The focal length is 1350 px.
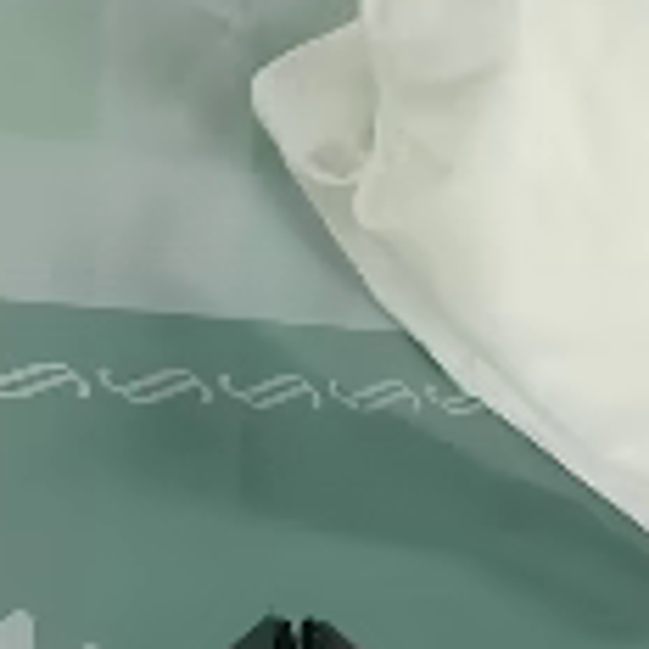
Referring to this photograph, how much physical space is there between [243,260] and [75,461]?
0.071m

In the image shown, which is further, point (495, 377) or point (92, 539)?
point (495, 377)

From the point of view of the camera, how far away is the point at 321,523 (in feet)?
1.208

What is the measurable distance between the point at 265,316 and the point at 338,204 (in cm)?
3.9

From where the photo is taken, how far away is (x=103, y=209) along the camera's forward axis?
0.337 metres

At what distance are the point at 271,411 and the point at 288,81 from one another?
0.292 ft

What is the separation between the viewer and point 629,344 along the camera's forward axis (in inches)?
16.10

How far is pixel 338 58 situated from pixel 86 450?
131 millimetres

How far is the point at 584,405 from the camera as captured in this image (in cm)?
40.7

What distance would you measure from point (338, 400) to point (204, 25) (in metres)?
0.105

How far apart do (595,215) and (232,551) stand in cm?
15.0

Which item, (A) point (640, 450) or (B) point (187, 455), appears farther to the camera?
(A) point (640, 450)

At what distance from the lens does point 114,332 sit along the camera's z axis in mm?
337

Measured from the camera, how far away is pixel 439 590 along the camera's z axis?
0.390m

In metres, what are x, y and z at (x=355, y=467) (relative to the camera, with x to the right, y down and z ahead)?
(0.009, 0.040, 0.376)

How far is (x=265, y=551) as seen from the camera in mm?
358

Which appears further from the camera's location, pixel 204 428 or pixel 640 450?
pixel 640 450

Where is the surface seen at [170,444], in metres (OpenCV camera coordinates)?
(-0.039, 0.031, 0.344)

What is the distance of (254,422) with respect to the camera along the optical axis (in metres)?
0.358

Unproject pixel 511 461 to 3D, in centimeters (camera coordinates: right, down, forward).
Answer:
(5.7, 4.2, 40.9)

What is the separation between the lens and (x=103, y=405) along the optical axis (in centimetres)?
33.4
